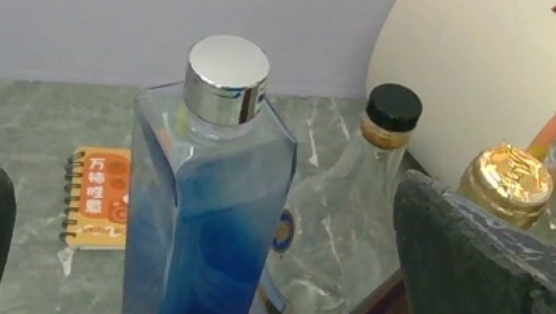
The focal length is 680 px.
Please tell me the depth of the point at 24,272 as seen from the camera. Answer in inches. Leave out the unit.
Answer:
20.9
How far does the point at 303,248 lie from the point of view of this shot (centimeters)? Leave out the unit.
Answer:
58.5
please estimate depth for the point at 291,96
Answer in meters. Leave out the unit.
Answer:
0.728
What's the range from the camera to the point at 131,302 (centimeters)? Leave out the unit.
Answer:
40.9
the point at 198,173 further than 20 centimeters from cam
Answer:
Yes.
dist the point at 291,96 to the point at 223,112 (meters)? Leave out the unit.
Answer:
0.456
